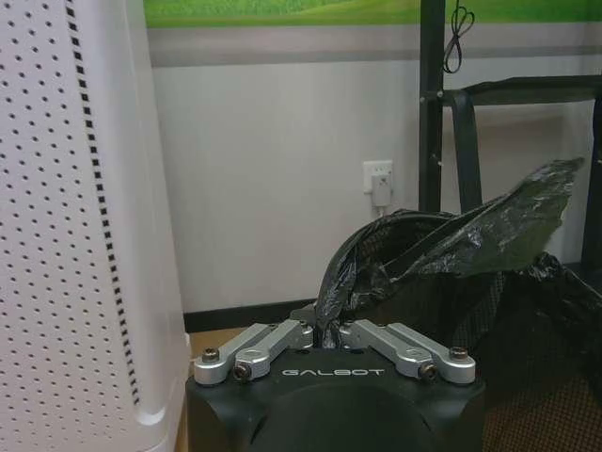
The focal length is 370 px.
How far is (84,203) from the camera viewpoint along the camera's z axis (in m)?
0.417

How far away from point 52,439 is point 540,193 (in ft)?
1.937

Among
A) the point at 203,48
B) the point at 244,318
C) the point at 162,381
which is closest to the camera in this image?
the point at 162,381

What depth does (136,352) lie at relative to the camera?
474 millimetres

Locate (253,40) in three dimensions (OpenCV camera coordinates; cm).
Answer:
(-11.5, -46.7, 89.7)

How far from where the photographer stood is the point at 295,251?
1.027 m

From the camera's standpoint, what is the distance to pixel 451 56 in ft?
3.139

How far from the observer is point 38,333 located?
436 mm

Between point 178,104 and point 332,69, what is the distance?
395mm

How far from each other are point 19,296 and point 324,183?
723 millimetres

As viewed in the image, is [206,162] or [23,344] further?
[206,162]

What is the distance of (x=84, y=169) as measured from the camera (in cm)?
40.9

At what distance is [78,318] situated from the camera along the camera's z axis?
441 millimetres

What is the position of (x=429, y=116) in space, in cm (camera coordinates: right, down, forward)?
(29.9, -26.9, 85.9)

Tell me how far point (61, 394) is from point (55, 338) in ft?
0.245

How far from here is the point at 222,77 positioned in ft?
2.967

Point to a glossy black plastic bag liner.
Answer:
[451,249]
